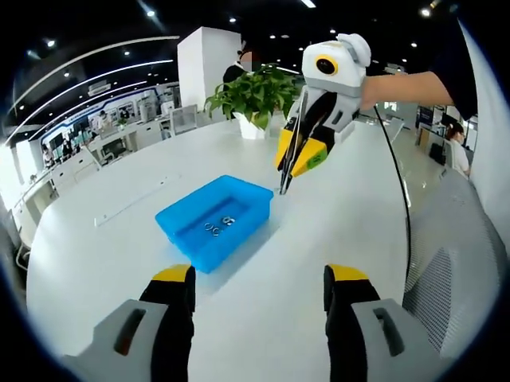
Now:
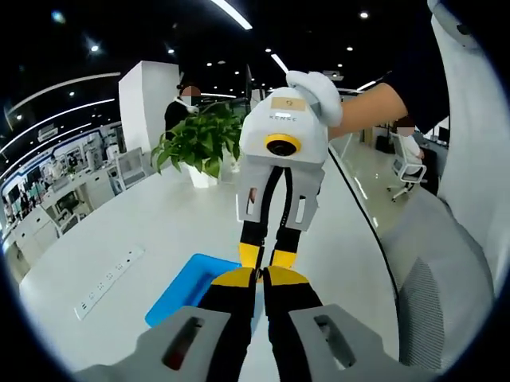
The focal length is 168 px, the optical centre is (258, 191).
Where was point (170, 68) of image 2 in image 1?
[231, 36]
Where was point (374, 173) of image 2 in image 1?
[423, 180]
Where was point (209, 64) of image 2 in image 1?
[272, 37]
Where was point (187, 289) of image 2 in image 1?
[206, 206]
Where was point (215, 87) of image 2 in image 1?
[278, 60]
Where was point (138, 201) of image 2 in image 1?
[185, 144]
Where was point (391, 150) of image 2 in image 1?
[443, 160]
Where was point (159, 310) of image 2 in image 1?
[172, 214]
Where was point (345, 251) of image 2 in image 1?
[369, 215]
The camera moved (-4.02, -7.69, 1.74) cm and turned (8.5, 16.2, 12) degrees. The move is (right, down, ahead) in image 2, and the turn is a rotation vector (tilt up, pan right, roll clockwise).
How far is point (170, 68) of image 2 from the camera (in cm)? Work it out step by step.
Same point in image 1: (231, 36)
Lens distortion: too large to triangulate
Estimated depth ≈ 244.2 cm
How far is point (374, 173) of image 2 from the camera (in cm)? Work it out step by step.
Same point in image 1: (423, 180)
Lens distortion: too large to triangulate
Estimated depth ≈ 269.3 cm
